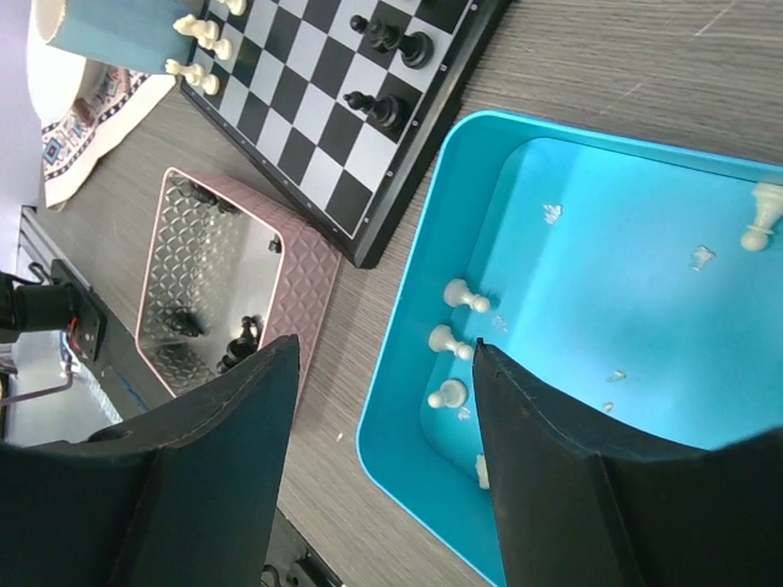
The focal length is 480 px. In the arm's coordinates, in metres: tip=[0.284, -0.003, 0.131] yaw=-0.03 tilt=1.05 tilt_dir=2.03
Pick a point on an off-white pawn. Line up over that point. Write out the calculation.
Off-white pawn: pixel (458, 294)
Going straight down, the gripper lands at: (534, 329)
Error right in the picture ~ -0.038 m
Error up in the picture ~ 0.018 m
Picture right, in the arm's axes = (cos(yaw), sin(yaw)) = (cos(-0.03), sin(-0.03)) = (1.000, -0.030)
Picture up, in the arm's axes = (-sin(yaw), cos(yaw)) = (0.030, 1.000)
Move = error right * picture right + error up * picture up = -0.038 * (1.000, -0.030) + 0.018 * (0.030, 1.000) = (-0.037, 0.019) m
Goal = tip + move = (0.284, -0.003) + (-0.037, 0.019) = (0.247, 0.016) m
Distance to move = sqrt((-0.037)**2 + 0.019**2) = 0.042 m
Lined up already (within 0.02 m)? 0.042 >= 0.02, so no
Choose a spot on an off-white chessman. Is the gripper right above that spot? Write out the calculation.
Off-white chessman: pixel (193, 72)
Going straight down, the gripper lands at: (534, 329)
Error right in the picture ~ -0.288 m
Error up in the picture ~ 0.201 m
Picture right, in the arm's axes = (cos(yaw), sin(yaw)) = (cos(-0.03), sin(-0.03)) = (1.000, -0.030)
Picture up, in the arm's axes = (-sin(yaw), cos(yaw)) = (0.030, 1.000)
Move = error right * picture right + error up * picture up = -0.288 * (1.000, -0.030) + 0.201 * (0.030, 1.000) = (-0.282, 0.210) m
Goal = tip + move = (0.284, -0.003) + (-0.282, 0.210) = (0.002, 0.207) m
Distance to move = sqrt((-0.282)**2 + 0.210**2) = 0.352 m
Lined up (within 0.02 m)? 0.352 >= 0.02, so no
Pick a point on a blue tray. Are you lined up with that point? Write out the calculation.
Blue tray: pixel (596, 239)
Going straight down, the gripper lands at: (534, 329)
Error right in the picture ~ 0.030 m
Error up in the picture ~ 0.044 m
Picture right, in the arm's axes = (cos(yaw), sin(yaw)) = (cos(-0.03), sin(-0.03)) = (1.000, -0.030)
Picture up, in the arm's axes = (-sin(yaw), cos(yaw)) = (0.030, 1.000)
Move = error right * picture right + error up * picture up = 0.030 * (1.000, -0.030) + 0.044 * (0.030, 1.000) = (0.031, 0.043) m
Goal = tip + move = (0.284, -0.003) + (0.031, 0.043) = (0.315, 0.040) m
Distance to move = sqrt(0.031**2 + 0.043**2) = 0.053 m
Lined up (within 0.02 m)? 0.053 >= 0.02, so no
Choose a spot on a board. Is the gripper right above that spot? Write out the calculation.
Board: pixel (349, 171)
Going straight down, the gripper lands at: (534, 329)
Error right in the picture ~ -0.116 m
Error up in the picture ~ 0.094 m
Picture right, in the arm's axes = (cos(yaw), sin(yaw)) = (cos(-0.03), sin(-0.03)) = (1.000, -0.030)
Picture up, in the arm's axes = (-sin(yaw), cos(yaw)) = (0.030, 1.000)
Move = error right * picture right + error up * picture up = -0.116 * (1.000, -0.030) + 0.094 * (0.030, 1.000) = (-0.113, 0.097) m
Goal = tip + move = (0.284, -0.003) + (-0.113, 0.097) = (0.171, 0.094) m
Distance to move = sqrt((-0.113)**2 + 0.097**2) = 0.149 m
Lined up (within 0.02 m)? 0.149 >= 0.02, so no
